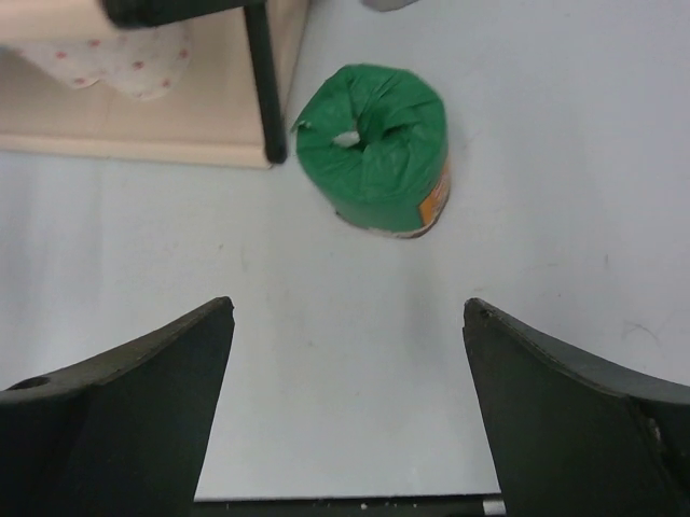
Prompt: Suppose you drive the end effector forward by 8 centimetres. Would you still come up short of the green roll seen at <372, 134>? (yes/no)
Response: yes

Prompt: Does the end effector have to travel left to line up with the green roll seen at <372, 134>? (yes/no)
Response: no

